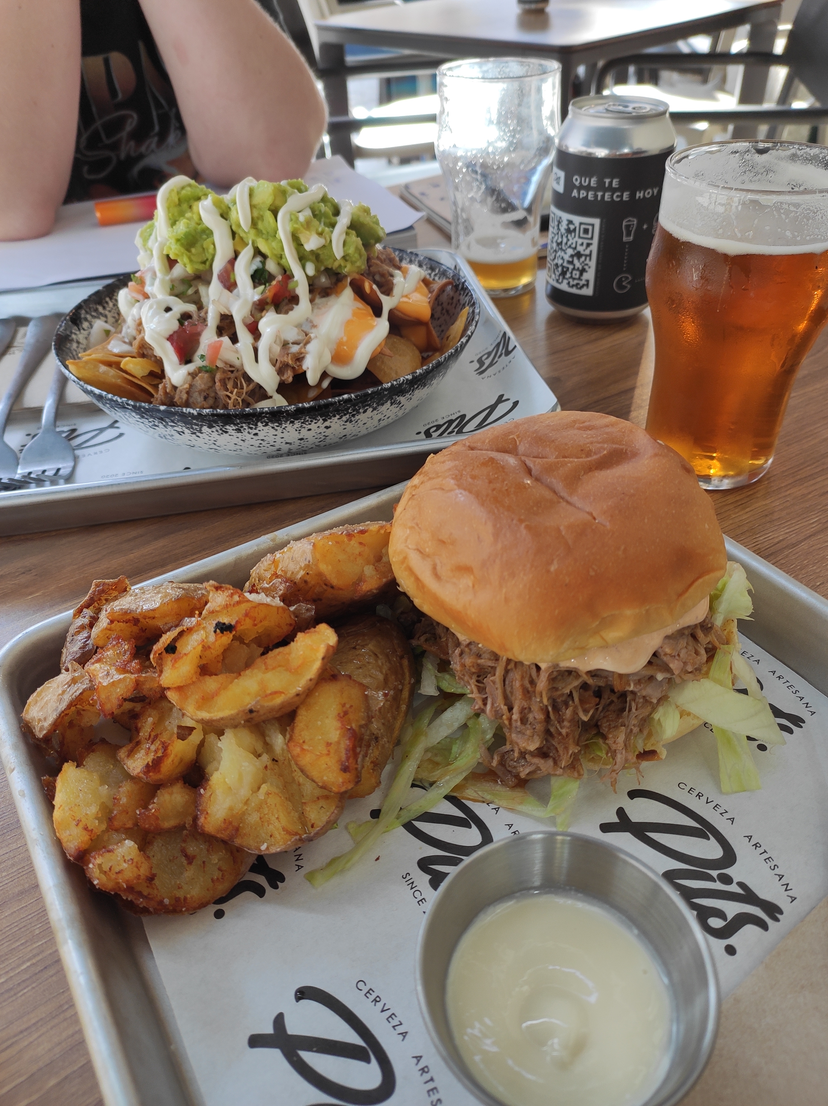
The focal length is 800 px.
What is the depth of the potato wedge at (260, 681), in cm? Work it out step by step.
Edge pixels: (175, 704), (337, 636)
Real size ≈ 5.1 cm
Size in pixels = √((337 − 175)² + (704 − 636)²) = 176 px
Depth = focal length × real size / size in pixels = 800 × 5.1 / 176 = 23.2 cm
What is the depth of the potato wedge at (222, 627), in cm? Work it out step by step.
Edge pixels: (159, 677), (290, 610)
Real size ≈ 4.7 cm
Size in pixels = √((290 − 159)² + (677 − 610)²) = 147 px
Depth = focal length × real size / size in pixels = 800 × 4.7 / 147 = 25.6 cm
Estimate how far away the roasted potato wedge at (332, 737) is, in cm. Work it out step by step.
Edge pixels: (338, 671), (323, 788)
Real size ≈ 3.3 cm
Size in pixels = √((338 − 323)² + (788 − 671)²) = 118 px
Depth = focal length × real size / size in pixels = 800 × 3.3 / 118 = 22.4 cm
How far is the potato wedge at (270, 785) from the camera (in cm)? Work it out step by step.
Edge pixels: (197, 796), (344, 796)
Real size ≈ 4.1 cm
Size in pixels = 344 − 197 = 147 px
Depth = focal length × real size / size in pixels = 800 × 4.1 / 147 = 22.3 cm
